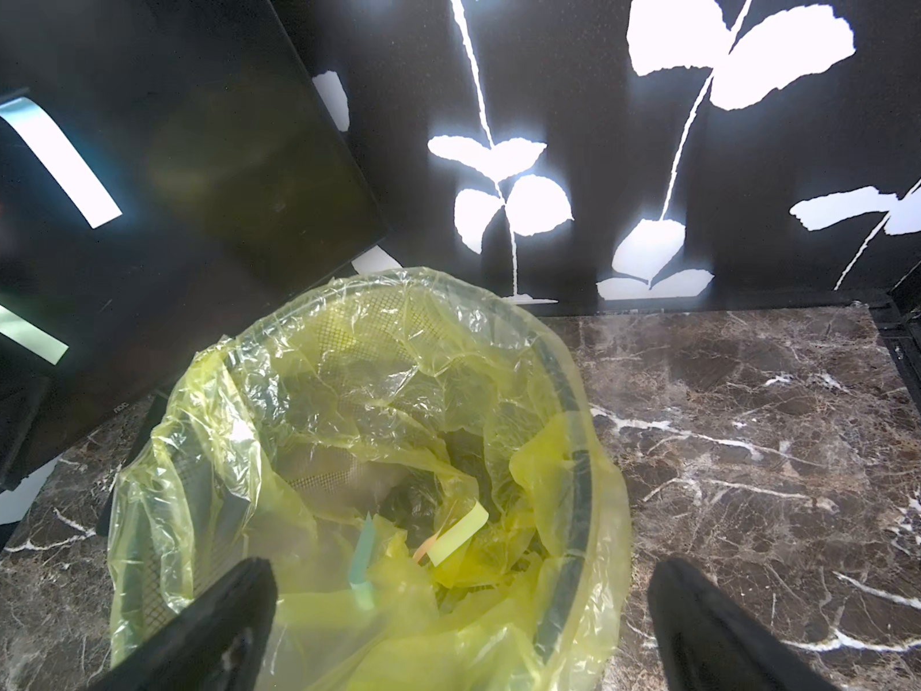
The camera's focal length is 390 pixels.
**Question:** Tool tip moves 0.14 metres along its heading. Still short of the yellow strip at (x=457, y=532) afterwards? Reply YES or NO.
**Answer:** YES.

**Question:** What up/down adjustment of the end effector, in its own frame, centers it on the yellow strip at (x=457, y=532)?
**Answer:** Down 0.220 metres.

